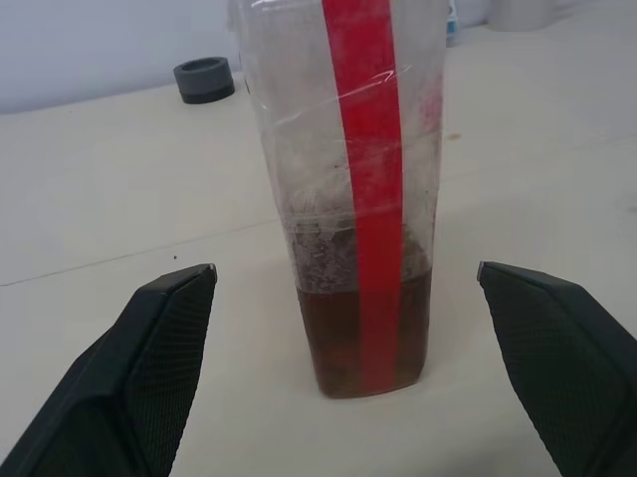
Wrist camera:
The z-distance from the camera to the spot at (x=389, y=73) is 9 cm.
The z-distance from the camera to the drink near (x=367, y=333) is 13 cm.
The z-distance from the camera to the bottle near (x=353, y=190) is 11 cm.
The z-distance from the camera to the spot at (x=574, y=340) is 7 cm.
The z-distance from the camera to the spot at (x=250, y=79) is 10 cm.
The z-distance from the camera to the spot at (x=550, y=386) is 7 cm.
